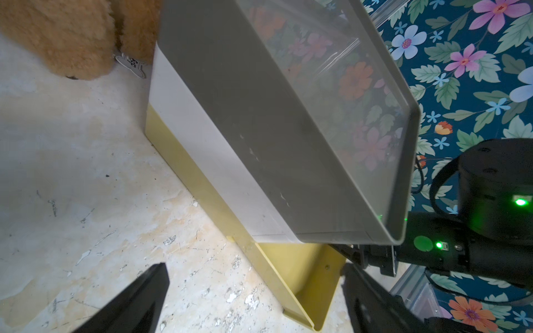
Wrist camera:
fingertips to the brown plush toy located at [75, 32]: left by 6.7 inches; up by 4.6 inches; forward by 5.7 inches
